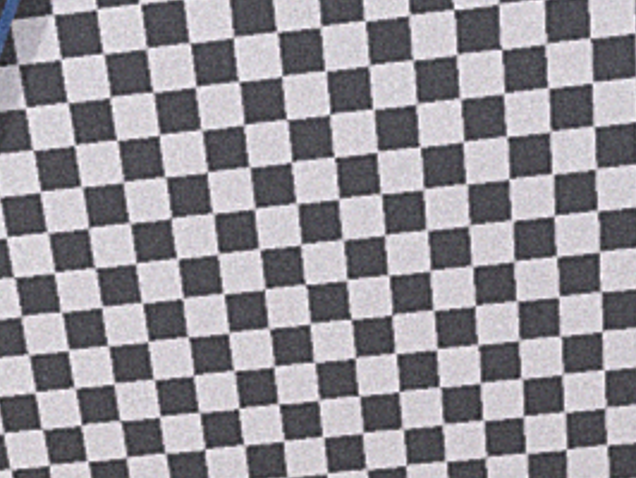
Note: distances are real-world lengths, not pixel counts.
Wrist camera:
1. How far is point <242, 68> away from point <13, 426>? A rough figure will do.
13 cm
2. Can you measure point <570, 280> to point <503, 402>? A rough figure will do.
4 cm
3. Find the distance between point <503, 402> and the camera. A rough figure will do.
36 cm
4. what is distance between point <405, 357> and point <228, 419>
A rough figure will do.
6 cm
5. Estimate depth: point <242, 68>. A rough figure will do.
33 cm
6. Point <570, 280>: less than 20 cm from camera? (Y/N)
N
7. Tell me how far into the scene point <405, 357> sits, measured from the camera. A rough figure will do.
35 cm
